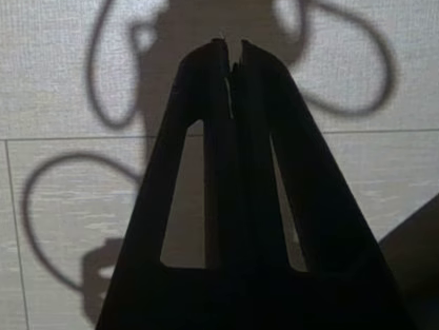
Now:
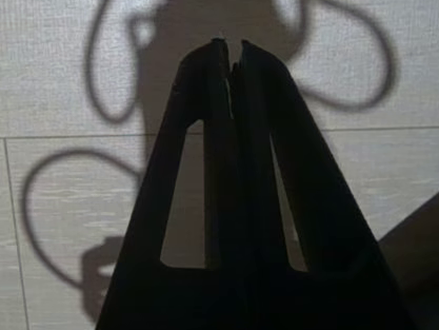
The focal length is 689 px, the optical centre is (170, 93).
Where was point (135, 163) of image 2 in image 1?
[135, 166]
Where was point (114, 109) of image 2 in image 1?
[115, 111]
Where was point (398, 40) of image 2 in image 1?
[396, 43]
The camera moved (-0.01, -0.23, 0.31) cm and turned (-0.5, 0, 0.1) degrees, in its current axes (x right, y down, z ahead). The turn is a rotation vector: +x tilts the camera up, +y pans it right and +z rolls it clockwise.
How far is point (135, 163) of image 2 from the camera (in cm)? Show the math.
In image 1: (135, 166)
Lens distortion: small
With the camera's turn undone = (135, 166) rotated by (0.5, 0, -0.1) degrees = (135, 160)
Disparity in y = 160 - 163 = -3 px, too small to triangulate
Depth by eye: about 49.2 cm
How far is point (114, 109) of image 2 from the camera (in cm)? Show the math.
In image 1: (115, 111)
Lens distortion: small
With the camera's turn undone = (115, 111) rotated by (0.5, 0, -0.1) degrees = (115, 105)
Disparity in y = 105 - 109 = -4 px, too small to triangulate
Depth by eye: about 48.0 cm
